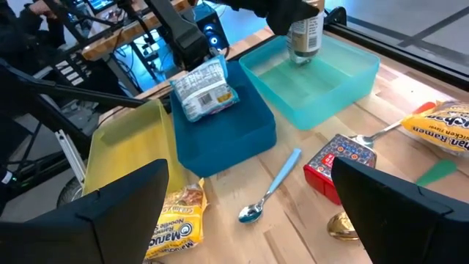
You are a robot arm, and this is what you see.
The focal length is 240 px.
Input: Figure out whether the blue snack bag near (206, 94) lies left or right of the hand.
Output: My answer: left.
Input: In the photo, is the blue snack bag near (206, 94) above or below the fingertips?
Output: The blue snack bag near (206, 94) appears above the fingertips in the photo.
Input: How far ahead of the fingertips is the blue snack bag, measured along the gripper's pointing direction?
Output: Around 44 cm forward.
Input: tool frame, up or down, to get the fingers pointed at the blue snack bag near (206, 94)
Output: It's down.
